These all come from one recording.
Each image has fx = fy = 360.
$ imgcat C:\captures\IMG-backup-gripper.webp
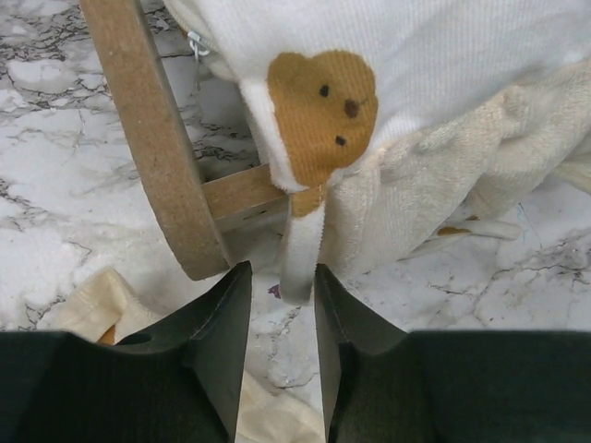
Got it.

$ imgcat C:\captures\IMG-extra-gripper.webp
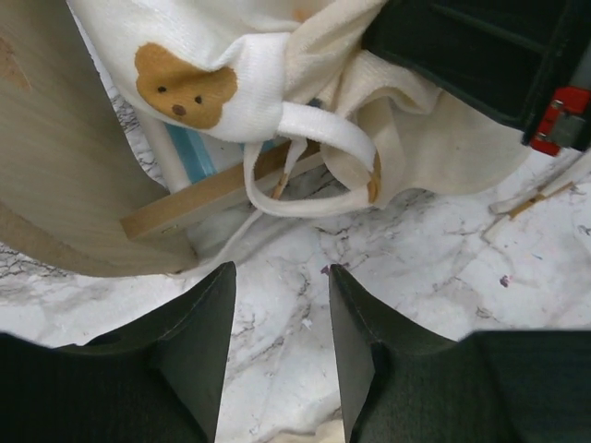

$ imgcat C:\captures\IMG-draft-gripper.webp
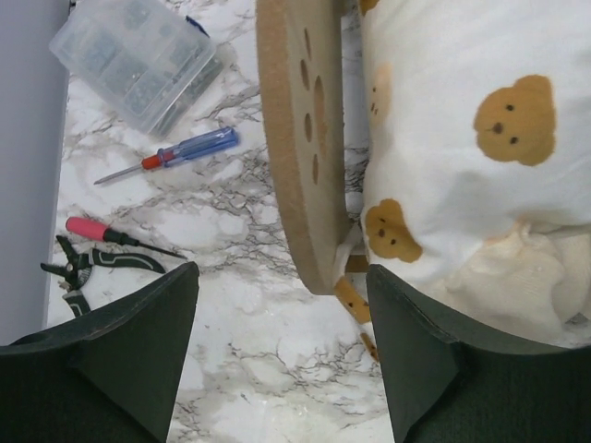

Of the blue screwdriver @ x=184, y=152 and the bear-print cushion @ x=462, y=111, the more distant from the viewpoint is the blue screwdriver.
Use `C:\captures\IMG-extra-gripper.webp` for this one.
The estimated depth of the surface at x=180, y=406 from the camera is 7.8 cm.
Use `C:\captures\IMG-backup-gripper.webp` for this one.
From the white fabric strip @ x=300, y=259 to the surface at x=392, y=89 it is 6.1 cm.
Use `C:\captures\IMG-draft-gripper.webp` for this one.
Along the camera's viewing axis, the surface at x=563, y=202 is 17.6 cm out.
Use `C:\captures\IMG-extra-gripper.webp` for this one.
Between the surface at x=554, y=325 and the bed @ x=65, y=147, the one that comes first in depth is the bed @ x=65, y=147.
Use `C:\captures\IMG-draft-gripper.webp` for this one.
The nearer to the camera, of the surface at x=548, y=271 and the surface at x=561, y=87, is the surface at x=561, y=87.
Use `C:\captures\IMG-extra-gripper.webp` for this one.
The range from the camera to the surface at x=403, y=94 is 15.8 cm.
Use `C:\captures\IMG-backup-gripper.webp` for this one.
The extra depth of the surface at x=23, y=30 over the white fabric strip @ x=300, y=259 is 10.8 cm.
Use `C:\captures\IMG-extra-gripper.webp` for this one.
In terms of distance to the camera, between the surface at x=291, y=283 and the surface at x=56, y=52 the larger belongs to the surface at x=291, y=283.
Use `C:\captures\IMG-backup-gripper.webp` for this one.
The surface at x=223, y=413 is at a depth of 8.6 cm.
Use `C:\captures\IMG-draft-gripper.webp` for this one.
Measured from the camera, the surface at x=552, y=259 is 19.8 cm away.
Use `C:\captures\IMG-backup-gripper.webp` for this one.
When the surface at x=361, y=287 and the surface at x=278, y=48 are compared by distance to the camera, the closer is the surface at x=278, y=48.
